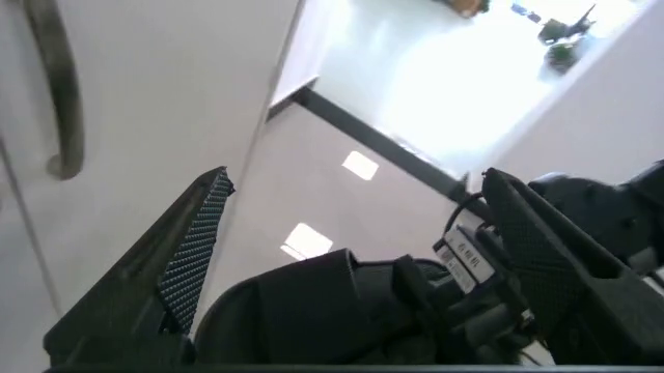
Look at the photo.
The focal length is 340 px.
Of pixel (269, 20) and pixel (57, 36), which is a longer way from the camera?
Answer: Out of pixel (269, 20) and pixel (57, 36), the one further from the camera is pixel (269, 20).
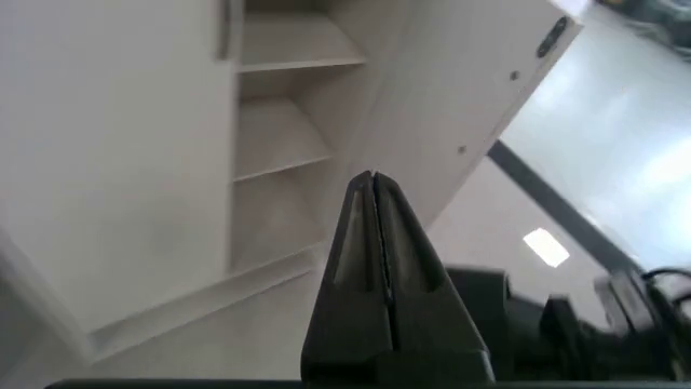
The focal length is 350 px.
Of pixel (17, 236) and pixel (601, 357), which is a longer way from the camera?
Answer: Out of pixel (17, 236) and pixel (601, 357), the one further from the camera is pixel (17, 236).
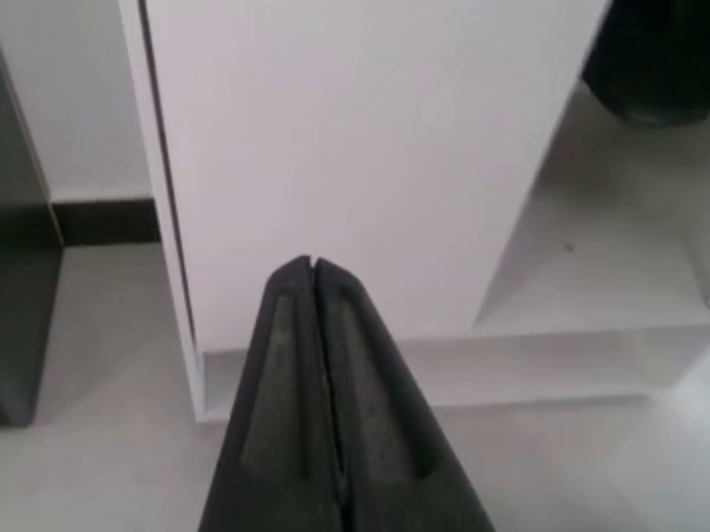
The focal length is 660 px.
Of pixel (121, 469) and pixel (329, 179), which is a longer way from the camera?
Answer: Out of pixel (121, 469) and pixel (329, 179), the one further from the camera is pixel (121, 469).
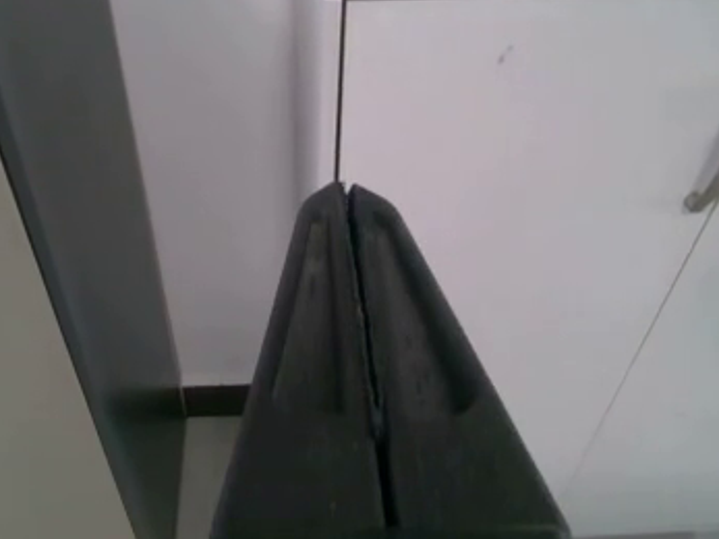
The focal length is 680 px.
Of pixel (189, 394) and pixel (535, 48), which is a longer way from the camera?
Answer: Out of pixel (189, 394) and pixel (535, 48), the one further from the camera is pixel (189, 394).
